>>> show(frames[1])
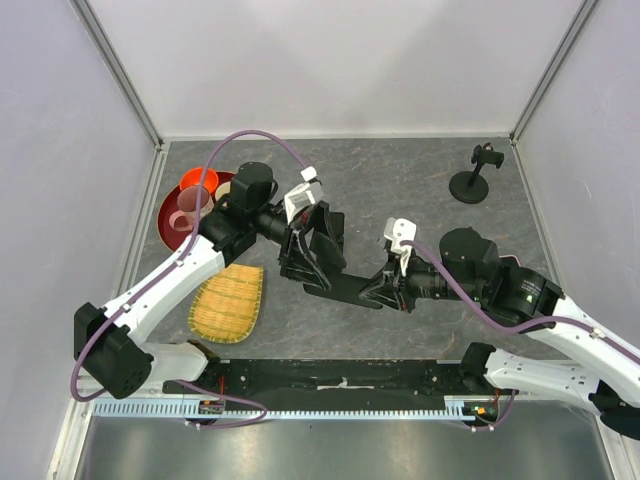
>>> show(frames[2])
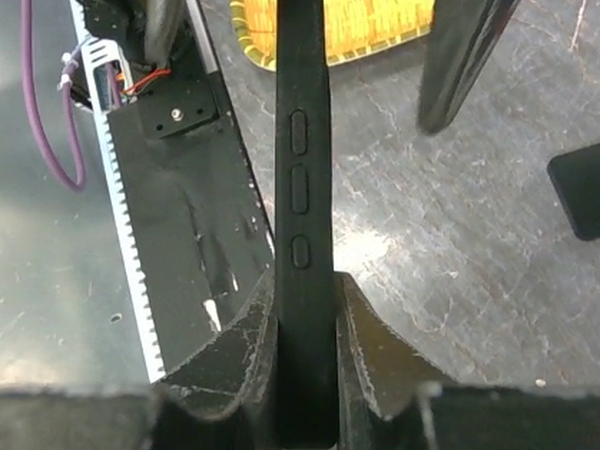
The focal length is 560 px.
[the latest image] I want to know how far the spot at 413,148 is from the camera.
46.5 cm
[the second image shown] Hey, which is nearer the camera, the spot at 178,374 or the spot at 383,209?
The spot at 178,374
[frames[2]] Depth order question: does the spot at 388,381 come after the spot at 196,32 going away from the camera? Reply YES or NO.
NO
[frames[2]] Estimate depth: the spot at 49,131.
54.7 cm
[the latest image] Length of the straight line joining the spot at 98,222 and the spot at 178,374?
45.1 cm
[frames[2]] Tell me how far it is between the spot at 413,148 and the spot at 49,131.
34.9 cm
